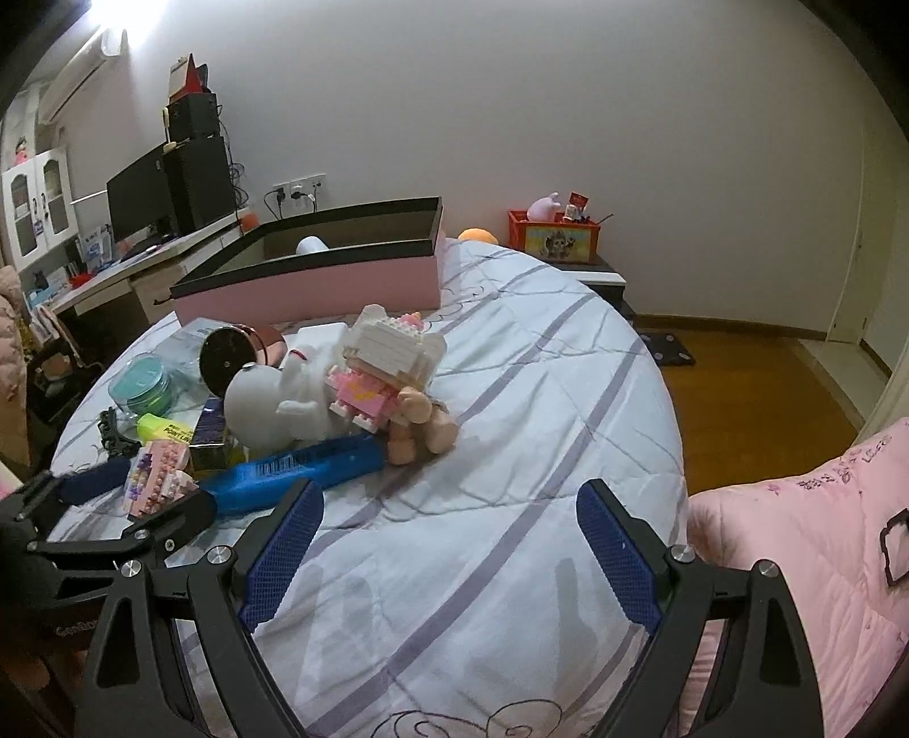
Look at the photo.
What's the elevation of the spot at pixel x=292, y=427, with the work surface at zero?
about 2 centimetres
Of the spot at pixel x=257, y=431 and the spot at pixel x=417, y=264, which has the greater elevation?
the spot at pixel x=417, y=264
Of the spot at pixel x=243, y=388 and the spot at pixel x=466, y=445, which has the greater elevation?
the spot at pixel x=243, y=388
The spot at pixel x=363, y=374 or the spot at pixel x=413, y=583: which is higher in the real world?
the spot at pixel x=363, y=374
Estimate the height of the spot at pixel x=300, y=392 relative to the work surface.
about 3 centimetres
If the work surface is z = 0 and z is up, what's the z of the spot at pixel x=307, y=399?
about 3 centimetres
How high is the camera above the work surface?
about 13 centimetres
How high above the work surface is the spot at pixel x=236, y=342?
about 4 centimetres
